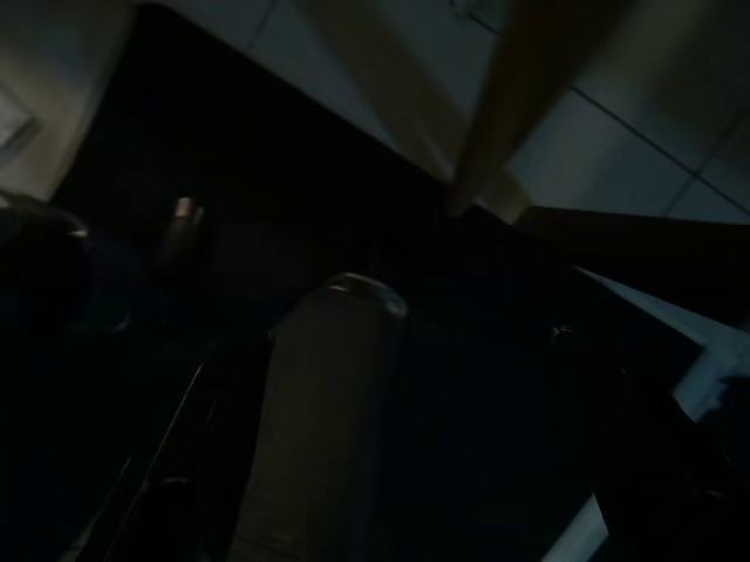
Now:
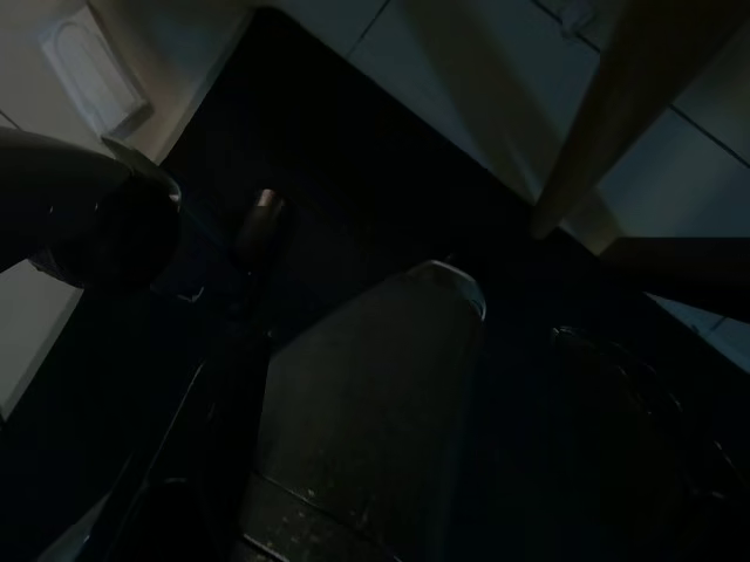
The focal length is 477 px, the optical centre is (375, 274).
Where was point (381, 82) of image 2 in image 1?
[284, 76]
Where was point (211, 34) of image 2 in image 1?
[92, 37]
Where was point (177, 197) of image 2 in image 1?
[82, 232]
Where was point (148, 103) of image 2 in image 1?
[32, 118]
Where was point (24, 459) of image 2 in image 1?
out of view
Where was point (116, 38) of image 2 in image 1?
out of view
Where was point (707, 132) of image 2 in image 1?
[594, 102]
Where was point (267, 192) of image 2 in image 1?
[185, 201]
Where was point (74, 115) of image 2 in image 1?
out of view
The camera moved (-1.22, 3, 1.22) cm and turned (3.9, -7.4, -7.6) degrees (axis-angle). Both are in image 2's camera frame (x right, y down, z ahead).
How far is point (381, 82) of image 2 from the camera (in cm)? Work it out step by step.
In image 1: (284, 76)
Lens distortion: small
Without the rotation = (284, 76) rotated by (-3.9, 7.4, 7.6) degrees = (372, 109)
Parallax in y = 109 - 82 = 27 px
Pixels from centre = 109 - 274 = -165 px
Depth = (focal length * move down - pixels from centre * move ahead) / parallax = (477 * 3 - (-165) * 1.22) / 27 = (1431 - (-201.3)) / 27 = 1632.3 / 27 = 60.5 cm
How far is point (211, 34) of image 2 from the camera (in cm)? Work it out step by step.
In image 1: (92, 37)
Lens distortion: small
Without the rotation = (92, 37) rotated by (-3.9, 7.4, 7.6) degrees = (205, 61)
Parallax in y = 61 - 34 = 27 px
Pixels from centre = 61 - 274 = -213 px
Depth = (focal length * move down - pixels from centre * move ahead) / parallax = (477 * 3 - (-213) * 1.22) / 27 = (1431 - (-259.86)) / 27 = 1690.86 / 27 = 62.6 cm
